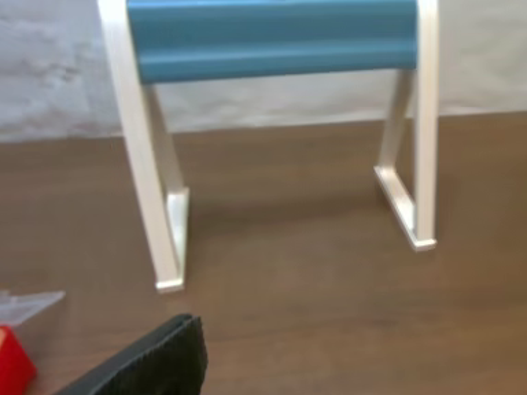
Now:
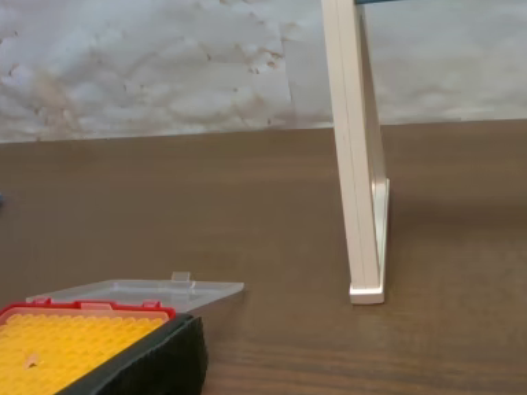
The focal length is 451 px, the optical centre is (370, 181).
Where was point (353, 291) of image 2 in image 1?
[159, 285]
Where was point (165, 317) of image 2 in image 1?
[0, 332]
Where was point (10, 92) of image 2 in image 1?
out of view
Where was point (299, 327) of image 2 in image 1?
[118, 318]
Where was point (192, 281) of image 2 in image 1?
[12, 297]
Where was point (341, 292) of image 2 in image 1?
[149, 286]
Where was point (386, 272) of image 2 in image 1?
[186, 265]
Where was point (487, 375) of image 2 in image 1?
[256, 327]
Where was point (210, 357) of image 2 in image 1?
[42, 353]
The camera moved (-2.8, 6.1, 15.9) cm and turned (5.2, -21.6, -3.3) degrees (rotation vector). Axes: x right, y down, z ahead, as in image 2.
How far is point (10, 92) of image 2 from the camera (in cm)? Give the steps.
Match in image 1: out of view, so can't triangulate
Depth by eye ≈ 69.8 cm
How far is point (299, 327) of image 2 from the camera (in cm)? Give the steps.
Match in image 1: (118, 318)
Lens distortion: small
With the camera's turn undone = (118, 318) rotated by (-5.2, 21.6, 3.3) degrees = (298, 335)
Shift in y = 335 − 327 = 8 px, too small to triangulate
Depth by eye ≈ 33.4 cm
